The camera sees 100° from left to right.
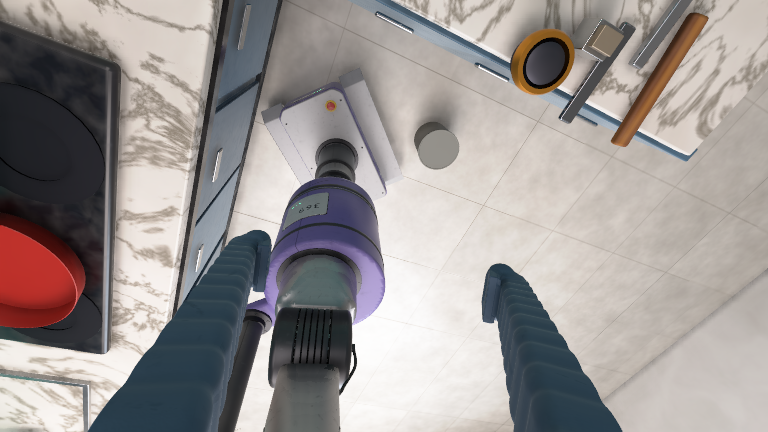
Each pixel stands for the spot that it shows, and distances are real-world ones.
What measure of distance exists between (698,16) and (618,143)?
0.277 metres

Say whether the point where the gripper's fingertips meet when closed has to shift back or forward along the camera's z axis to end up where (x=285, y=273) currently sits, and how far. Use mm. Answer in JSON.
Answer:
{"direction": "forward", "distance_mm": 412}

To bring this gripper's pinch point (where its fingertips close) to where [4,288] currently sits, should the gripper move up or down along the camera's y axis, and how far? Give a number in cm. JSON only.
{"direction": "down", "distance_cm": 13.4}

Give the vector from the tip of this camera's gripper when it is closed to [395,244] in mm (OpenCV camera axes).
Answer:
(79, 131, 1795)

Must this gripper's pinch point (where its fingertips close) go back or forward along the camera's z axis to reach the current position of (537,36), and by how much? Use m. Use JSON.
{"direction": "forward", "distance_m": 0.336}

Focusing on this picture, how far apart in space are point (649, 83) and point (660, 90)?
3.1cm

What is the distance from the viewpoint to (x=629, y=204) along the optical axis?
2.097 metres

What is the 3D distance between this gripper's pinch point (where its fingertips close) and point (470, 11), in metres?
0.607

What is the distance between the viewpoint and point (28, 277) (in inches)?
32.61

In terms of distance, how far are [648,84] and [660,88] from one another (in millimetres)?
27

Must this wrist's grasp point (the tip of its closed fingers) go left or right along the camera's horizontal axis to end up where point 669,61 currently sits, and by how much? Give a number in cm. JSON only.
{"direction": "right", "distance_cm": 63.1}

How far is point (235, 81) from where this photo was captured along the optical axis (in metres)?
1.052

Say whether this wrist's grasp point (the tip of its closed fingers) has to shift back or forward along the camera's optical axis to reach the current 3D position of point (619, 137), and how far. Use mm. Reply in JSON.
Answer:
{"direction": "forward", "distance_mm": 503}

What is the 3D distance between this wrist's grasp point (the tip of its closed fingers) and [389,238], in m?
1.769

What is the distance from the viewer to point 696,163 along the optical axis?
1.983 metres

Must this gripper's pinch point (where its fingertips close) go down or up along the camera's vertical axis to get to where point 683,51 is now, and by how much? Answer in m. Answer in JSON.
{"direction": "up", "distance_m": 0.407}

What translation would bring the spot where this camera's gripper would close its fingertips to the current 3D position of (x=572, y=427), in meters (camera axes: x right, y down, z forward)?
(0.056, 0.006, -0.211)

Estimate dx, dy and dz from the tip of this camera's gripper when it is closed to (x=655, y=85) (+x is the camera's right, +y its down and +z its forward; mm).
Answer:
(620, -347, 442)

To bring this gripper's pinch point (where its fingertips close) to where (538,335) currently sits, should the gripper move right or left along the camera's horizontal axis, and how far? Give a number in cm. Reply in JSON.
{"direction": "right", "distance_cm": 7.7}

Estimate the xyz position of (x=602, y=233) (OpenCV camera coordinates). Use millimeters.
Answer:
(1471, 118, 2203)
